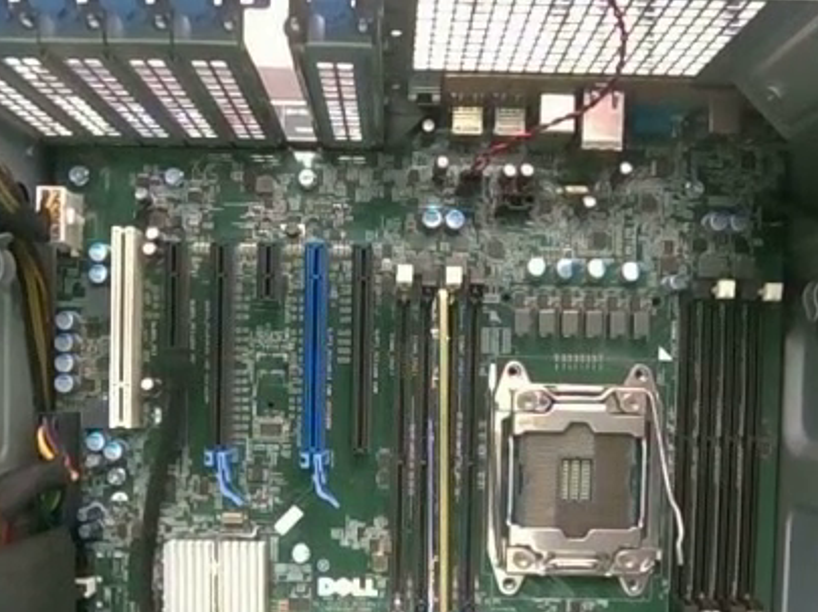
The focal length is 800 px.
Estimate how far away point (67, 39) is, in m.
0.239
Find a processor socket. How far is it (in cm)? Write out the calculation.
Location: (570, 461)
Edge pixels: (571, 573), (574, 383)
Apparent size = sqrt((574 - 571)**2 + (573 - 383)**2) = 190 px
Physical size ~ 8.3 cm
Depth = focal length * physical size / apparent size = 800 * 8.3 / 190 = 34.9 cm
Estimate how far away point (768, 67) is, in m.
0.274
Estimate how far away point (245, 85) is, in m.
0.275
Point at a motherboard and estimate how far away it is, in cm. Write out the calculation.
Location: (485, 390)
Edge pixels: (88, 456), (776, 429)
Apparent size = sqrt((776 - 88)**2 + (456 - 429)**2) = 689 px
Physical size ~ 30.4 cm
Depth = focal length * physical size / apparent size = 800 * 30.4 / 689 = 35.3 cm
